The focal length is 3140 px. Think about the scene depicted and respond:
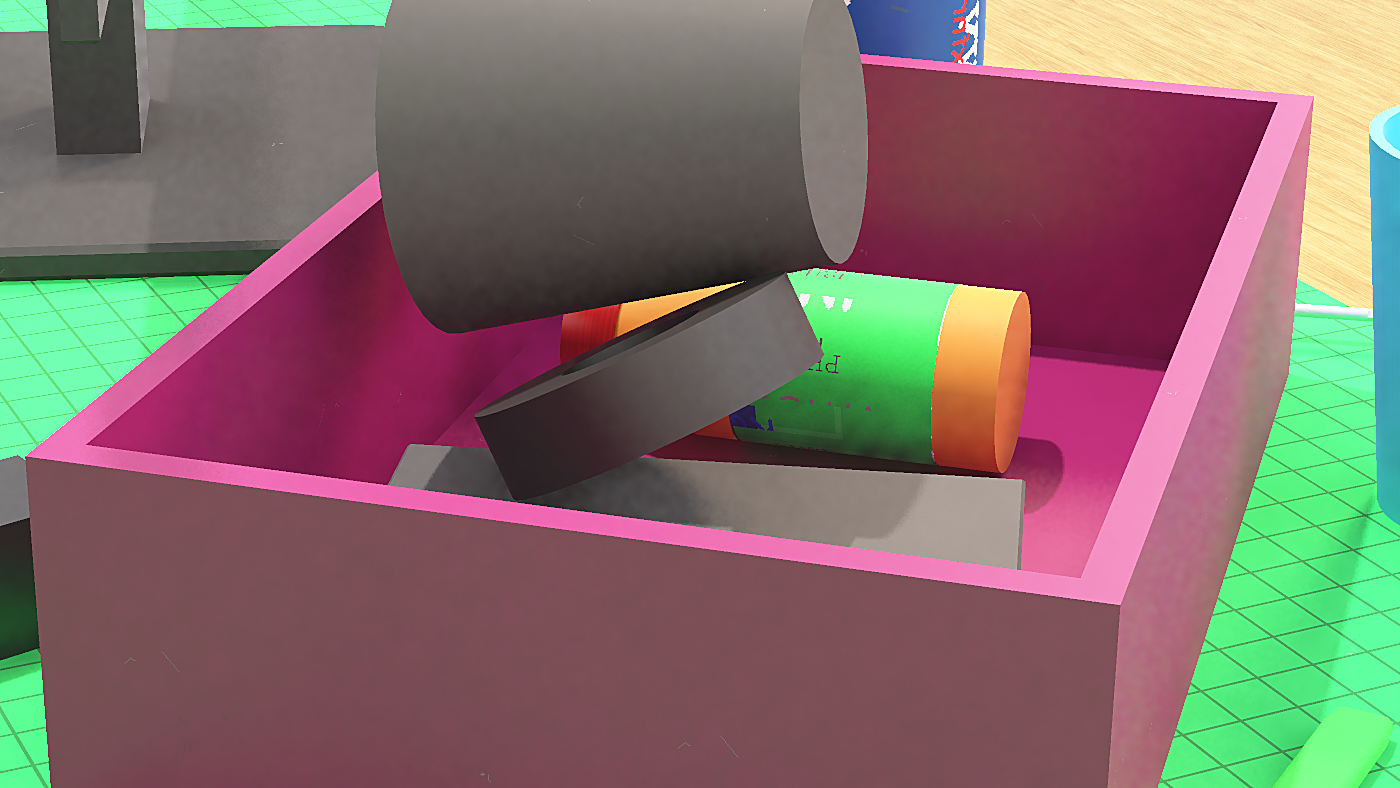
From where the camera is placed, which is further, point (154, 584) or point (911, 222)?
point (911, 222)

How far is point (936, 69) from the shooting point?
803 millimetres

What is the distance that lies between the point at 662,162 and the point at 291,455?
0.103 m

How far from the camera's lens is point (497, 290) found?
2.198 feet

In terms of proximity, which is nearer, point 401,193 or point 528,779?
point 528,779

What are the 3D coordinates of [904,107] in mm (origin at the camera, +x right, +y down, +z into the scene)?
(53, -74, 808)

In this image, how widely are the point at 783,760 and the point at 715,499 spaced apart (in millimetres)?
124

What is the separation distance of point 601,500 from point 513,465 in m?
0.031

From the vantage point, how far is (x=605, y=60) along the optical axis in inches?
25.59

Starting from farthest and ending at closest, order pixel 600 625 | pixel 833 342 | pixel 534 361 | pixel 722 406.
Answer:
pixel 534 361 > pixel 833 342 > pixel 722 406 > pixel 600 625

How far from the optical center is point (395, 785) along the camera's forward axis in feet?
1.880

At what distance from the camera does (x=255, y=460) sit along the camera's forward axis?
2.140ft

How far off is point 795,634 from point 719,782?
1.33 inches

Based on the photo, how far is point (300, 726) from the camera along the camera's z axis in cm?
57.4

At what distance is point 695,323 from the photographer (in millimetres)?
623

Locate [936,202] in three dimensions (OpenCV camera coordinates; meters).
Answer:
(0.061, -0.050, 0.815)

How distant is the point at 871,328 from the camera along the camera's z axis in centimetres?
72.9
